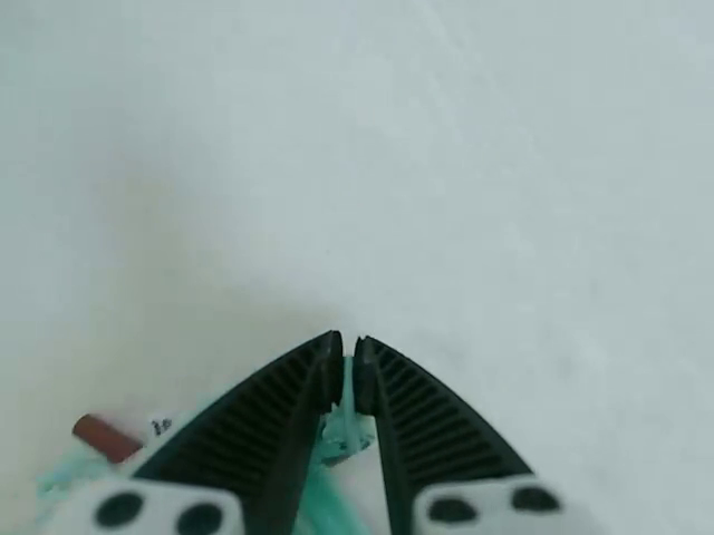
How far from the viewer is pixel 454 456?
89 mm

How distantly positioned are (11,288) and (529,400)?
7.72 inches

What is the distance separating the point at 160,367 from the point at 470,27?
0.156 meters

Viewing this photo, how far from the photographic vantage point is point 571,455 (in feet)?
0.518

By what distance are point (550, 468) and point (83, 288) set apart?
17.6 centimetres

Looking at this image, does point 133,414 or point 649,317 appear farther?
point 133,414

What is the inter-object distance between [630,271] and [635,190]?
0.92 inches

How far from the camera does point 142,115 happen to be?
17.4cm

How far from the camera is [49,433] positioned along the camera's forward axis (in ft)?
0.663

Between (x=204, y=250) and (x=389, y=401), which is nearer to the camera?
(x=389, y=401)

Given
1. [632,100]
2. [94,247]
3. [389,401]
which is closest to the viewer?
[389,401]

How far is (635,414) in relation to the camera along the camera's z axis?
0.499 ft

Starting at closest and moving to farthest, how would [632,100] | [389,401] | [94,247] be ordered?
[389,401]
[632,100]
[94,247]

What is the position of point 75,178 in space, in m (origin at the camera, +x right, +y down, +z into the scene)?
(-0.106, -0.032, 0.182)

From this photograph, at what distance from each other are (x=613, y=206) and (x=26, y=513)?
0.841 feet

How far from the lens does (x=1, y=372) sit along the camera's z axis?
0.203m

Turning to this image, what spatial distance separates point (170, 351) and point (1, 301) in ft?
0.246

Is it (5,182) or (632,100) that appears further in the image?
(5,182)

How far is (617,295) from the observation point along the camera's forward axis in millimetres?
148

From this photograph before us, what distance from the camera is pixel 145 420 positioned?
0.627ft

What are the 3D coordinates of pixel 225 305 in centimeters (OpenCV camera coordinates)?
(-5.0, 1.3, 17.7)

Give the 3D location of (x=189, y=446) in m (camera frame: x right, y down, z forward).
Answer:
(-0.033, 0.032, 0.091)

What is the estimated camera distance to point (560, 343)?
15.4cm
